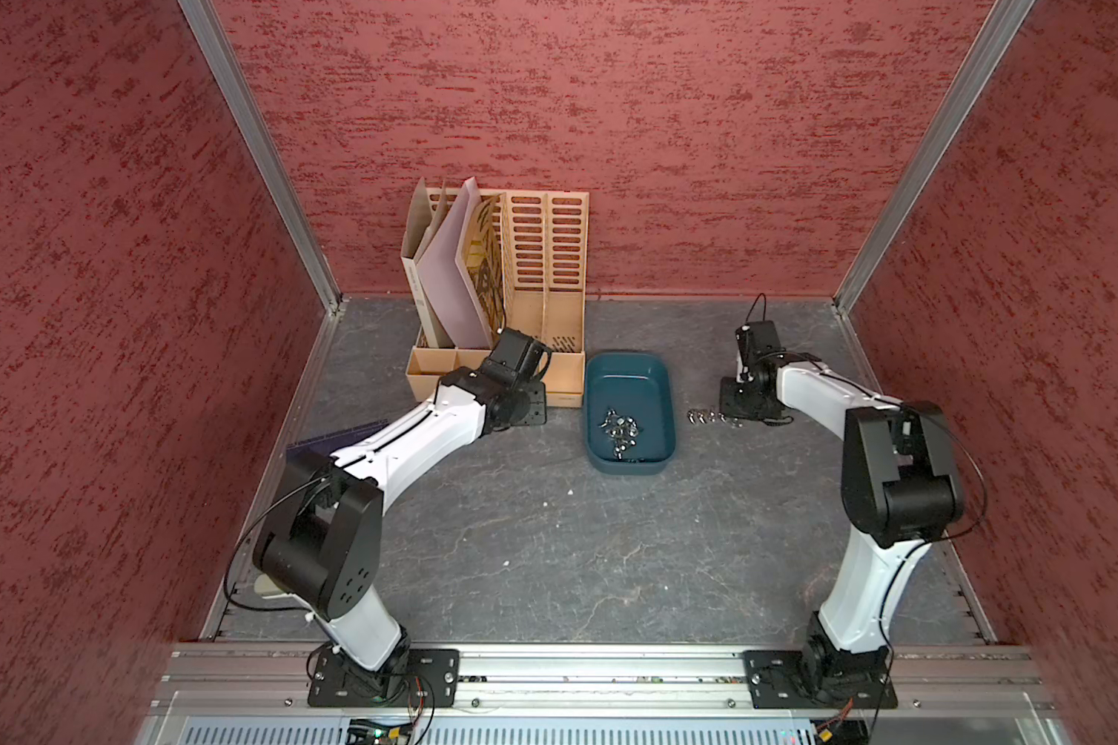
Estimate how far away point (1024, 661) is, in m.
0.786
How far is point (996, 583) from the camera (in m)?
0.840
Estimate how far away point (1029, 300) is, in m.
0.782
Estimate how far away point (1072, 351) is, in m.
0.715
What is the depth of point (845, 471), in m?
0.571
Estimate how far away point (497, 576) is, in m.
0.847
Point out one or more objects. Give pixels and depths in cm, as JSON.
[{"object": "teal plastic storage tray", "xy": [629, 397], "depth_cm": 104.5}, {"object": "beige plastic file organizer", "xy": [546, 231], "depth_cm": 111.4}, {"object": "aluminium front rail", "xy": [967, 680], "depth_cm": 77.6}, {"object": "pink paper folder", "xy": [465, 320], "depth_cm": 104.1}, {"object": "patterned gold black booklet", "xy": [487, 246], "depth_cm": 107.0}, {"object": "brown cardboard folder", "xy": [425, 208], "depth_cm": 105.4}]
